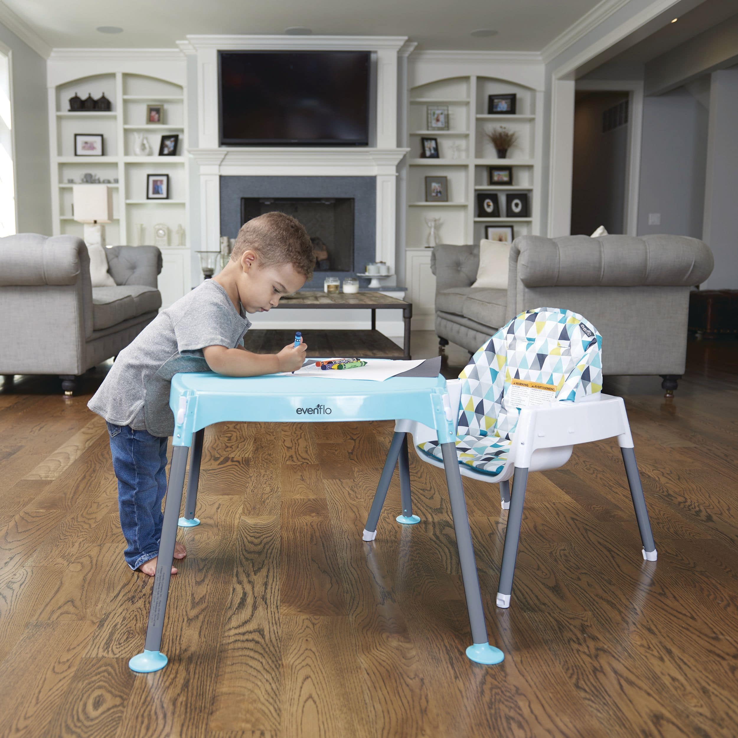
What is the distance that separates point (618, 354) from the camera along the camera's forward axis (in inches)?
128

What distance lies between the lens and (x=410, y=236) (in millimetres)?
6879

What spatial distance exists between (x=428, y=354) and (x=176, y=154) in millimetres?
3355

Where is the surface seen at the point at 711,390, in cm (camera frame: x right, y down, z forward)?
(169, 11, 358)

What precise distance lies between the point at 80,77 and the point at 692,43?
5.32 meters

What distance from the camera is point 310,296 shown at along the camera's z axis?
4.44 metres

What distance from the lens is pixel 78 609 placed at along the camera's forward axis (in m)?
1.28

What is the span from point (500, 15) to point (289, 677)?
18.3ft

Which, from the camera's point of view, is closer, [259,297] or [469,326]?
[259,297]

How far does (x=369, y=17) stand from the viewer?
18.4 feet

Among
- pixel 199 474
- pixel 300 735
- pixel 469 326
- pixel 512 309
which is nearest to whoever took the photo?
pixel 300 735

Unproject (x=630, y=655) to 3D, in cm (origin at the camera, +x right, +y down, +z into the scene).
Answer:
(41, 45, 113)

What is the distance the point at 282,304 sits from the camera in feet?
10.6

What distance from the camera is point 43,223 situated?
21.0 ft

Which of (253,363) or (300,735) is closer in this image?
(300,735)

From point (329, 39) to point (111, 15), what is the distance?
68.4 inches

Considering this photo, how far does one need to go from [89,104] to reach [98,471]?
537 centimetres

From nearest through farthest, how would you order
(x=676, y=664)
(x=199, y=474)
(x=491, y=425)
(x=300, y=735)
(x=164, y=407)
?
(x=300, y=735)
(x=676, y=664)
(x=164, y=407)
(x=491, y=425)
(x=199, y=474)

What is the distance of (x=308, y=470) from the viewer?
2227 mm

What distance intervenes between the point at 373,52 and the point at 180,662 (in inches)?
238

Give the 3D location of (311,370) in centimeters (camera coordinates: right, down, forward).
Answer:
(-10, 0, 126)

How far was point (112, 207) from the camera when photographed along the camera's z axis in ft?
18.7

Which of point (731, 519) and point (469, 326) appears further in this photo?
point (469, 326)
